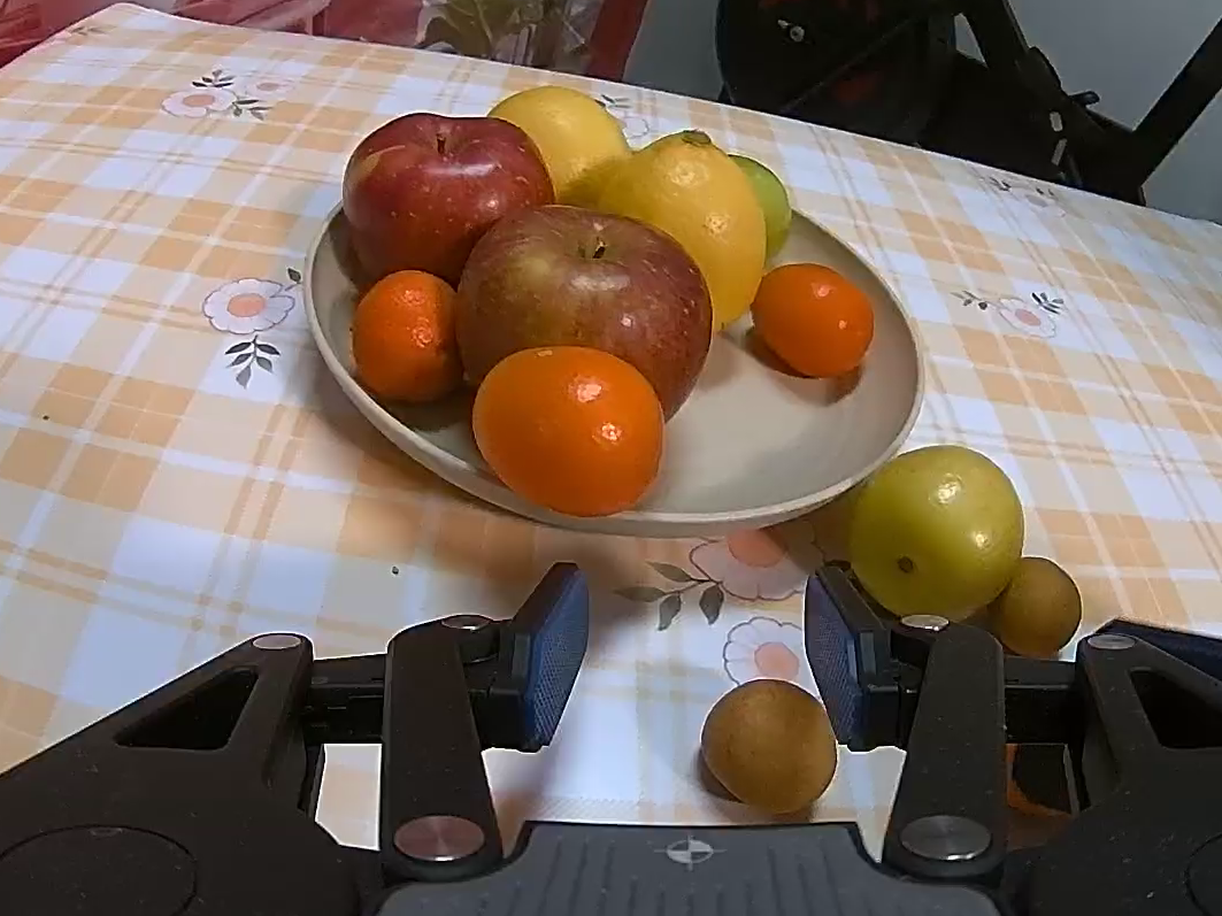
Width of the small orange at pixel (566,420) greater than 2.8 cm?
Yes.
Could you work out the distance between the small orange at pixel (566,420) and the exercise bike at pixel (839,5)? Round it.
134 cm.
Now determine: the plate at pixel (763,446) or the small orange at pixel (566,420), which is farther from the camera?
The plate.
